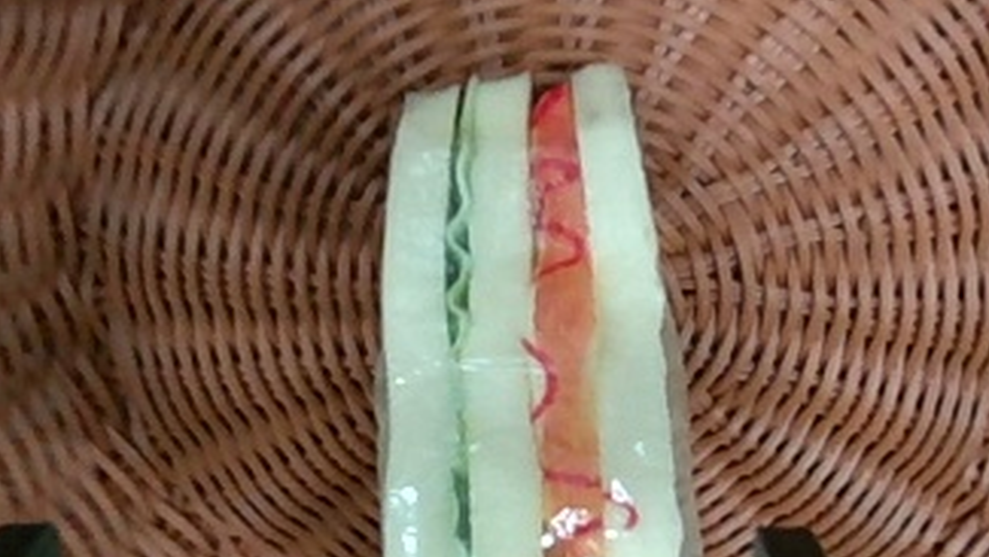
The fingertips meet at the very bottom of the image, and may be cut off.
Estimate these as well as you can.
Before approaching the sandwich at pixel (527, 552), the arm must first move 0.016 meters right and 0.014 meters down.
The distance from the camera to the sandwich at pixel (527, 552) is 0.191 meters.
